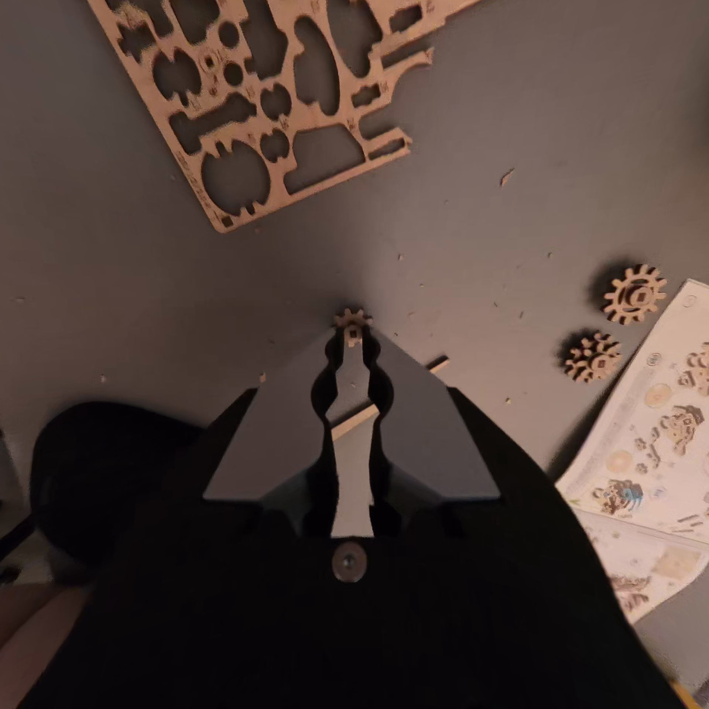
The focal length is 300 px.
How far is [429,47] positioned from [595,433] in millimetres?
215

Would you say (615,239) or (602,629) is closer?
(602,629)

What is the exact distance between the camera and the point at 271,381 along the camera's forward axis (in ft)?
0.322

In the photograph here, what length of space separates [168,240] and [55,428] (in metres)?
0.128

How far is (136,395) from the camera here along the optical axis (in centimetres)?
18.0

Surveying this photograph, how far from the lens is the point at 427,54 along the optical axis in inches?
4.69

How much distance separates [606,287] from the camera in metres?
0.155

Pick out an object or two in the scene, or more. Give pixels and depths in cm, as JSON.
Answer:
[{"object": "thin wooden stick", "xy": [356, 420], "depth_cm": 18.2}, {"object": "small wooden gear", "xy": [353, 319], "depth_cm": 15.9}, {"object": "instruction sheet", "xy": [652, 441], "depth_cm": 18.0}, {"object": "grey table", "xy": [115, 287], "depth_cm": 15.7}, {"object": "punched-out wooden parts sheet", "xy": [268, 96], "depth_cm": 12.6}]

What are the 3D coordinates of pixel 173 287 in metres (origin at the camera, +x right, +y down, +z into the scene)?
(-0.096, -0.035, 0.157)

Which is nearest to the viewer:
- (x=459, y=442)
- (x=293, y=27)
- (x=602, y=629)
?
(x=602, y=629)

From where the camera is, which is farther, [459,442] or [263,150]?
[263,150]

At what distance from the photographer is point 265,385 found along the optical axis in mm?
96

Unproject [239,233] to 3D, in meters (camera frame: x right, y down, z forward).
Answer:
(-0.057, -0.060, 0.148)

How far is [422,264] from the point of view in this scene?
0.499ft

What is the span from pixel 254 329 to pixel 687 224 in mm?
223

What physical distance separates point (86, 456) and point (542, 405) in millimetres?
270

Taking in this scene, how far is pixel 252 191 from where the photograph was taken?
14.0cm

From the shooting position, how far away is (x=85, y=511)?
18.6 cm
